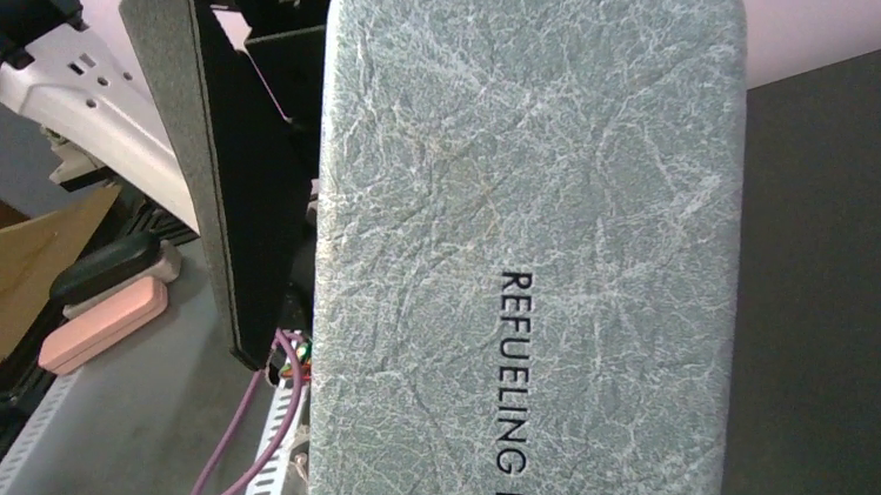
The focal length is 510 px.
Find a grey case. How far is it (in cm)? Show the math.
Location: (533, 141)
Edge pixels: (316, 274), (734, 288)
Apparent span = sqrt((734 - 316)^2 + (288 - 274)^2) = 418 px
Actual span ≈ 6.2 cm
Distance from the camera = focal length * actual span / apparent span = 510 * 6.2 / 418 = 7.6 cm
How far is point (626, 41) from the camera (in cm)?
7.4
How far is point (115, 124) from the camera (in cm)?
34.9
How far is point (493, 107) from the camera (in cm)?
7.5
